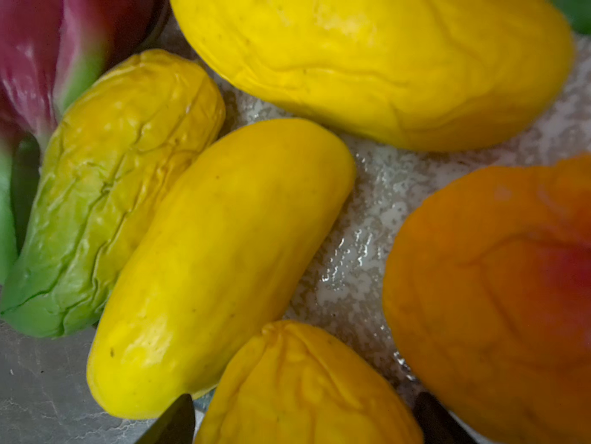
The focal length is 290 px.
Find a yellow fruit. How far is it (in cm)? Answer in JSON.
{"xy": [424, 75], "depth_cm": 7.5}
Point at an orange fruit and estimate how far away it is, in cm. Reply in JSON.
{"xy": [549, 276], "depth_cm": 5.1}
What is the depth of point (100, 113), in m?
0.096
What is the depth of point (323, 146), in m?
0.089
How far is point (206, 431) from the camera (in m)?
0.075
